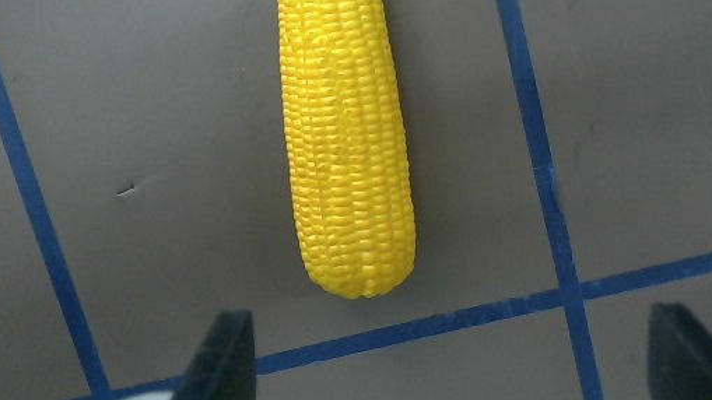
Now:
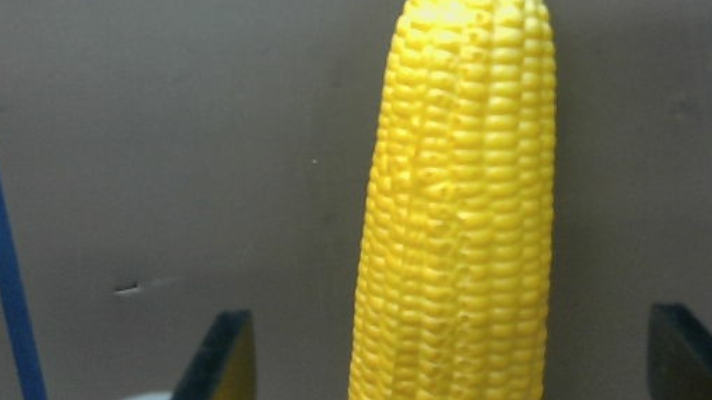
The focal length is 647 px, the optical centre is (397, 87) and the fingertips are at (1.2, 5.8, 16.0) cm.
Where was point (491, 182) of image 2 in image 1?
[347, 30]
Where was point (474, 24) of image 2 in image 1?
out of view
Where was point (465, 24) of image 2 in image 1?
out of view
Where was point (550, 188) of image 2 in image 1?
[385, 36]
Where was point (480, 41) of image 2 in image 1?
out of view
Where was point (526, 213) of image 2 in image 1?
[371, 48]
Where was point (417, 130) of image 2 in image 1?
[300, 11]
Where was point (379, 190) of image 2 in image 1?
[286, 55]
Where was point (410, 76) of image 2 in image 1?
out of view
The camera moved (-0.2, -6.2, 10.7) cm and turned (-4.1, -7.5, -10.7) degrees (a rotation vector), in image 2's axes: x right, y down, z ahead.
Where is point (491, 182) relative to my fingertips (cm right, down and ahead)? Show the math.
Match in image 1: (347, 30)
Lens distortion: small
Without the rotation = (347, 30) rotated by (4.1, 7.5, 10.7) degrees = (447, -17)
Parallax in y = -17 - 182 = -199 px
Pixels from centre = -17 - 87 = -104 px
Depth = (focal length * move down - pixels from centre * move ahead) / parallax = (647 * (-6.2) - (-104) * 10.7) / (-199) = (-4011.4 - (-1112.8)) / (-199) = -2898.6 / (-199) = 14.6 cm
Right of the camera = (x - centre x) * depth / focal length = (491 - 397) * 14.6 / 647 = 2.1 cm
Down from the camera = (y - centre y) * depth / focal length = (182 - 87) * 14.6 / 647 = 2.1 cm
Offset = (right, down, depth) - fingertips = (2.1, 2.1, 14.6) - (1.2, 5.8, 16.0) = (0.9, -3.7, -1.4) cm
Is that point where the fingertips would close? no
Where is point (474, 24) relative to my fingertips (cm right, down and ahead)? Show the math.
Match in image 1: out of view, so can't triangulate
Depth ~ 14.5 cm
Right of the camera = (x - centre x) * depth / focal length = (474 - 397) * 14.5 / 647 = 1.7 cm
Down from the camera = (y - centre y) * depth / focal length = (24 - 87) * 14.5 / 647 = -1.4 cm
Offset = (right, down, depth) - fingertips = (1.7, -1.4, 14.5) - (1.2, 5.8, 16.0) = (0.5, -7.2, -1.5) cm
Is that point where the fingertips would close? no
